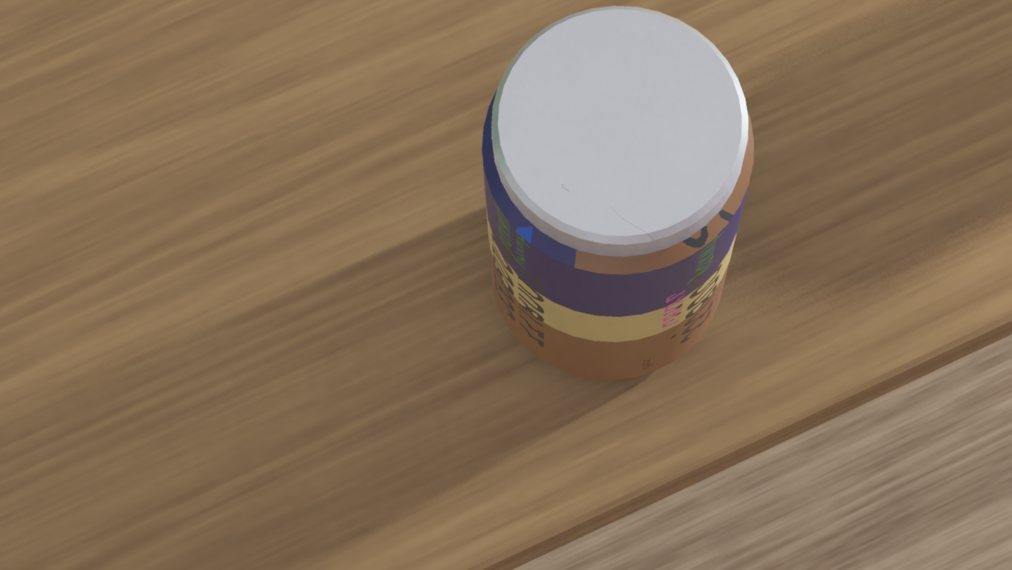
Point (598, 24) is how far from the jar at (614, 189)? About 5.3 centimetres.
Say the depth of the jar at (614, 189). About 65.2 centimetres.
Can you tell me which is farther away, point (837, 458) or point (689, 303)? Point (837, 458).
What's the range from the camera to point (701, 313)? About 74.8 centimetres.
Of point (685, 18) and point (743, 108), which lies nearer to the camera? Point (743, 108).
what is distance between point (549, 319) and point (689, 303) About 4.7 centimetres.
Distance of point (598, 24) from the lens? About 66.8 centimetres.
